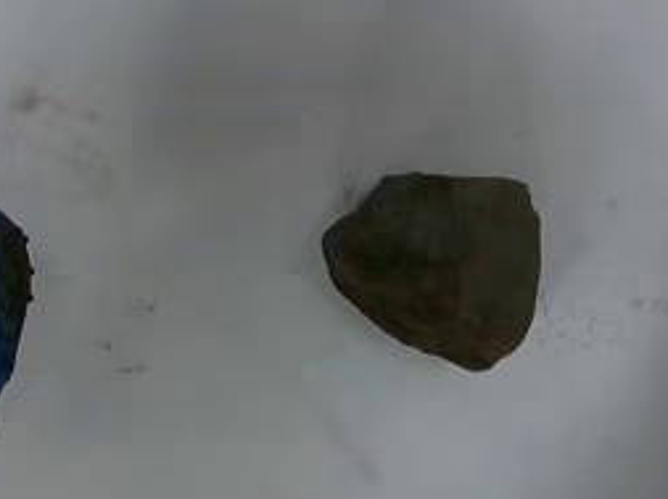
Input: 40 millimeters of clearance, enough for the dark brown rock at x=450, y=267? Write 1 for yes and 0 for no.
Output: 1
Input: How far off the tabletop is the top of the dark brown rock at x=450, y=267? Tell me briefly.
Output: It reaches 15 millimeters.
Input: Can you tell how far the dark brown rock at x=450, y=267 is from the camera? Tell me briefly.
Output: About 117 millimeters.
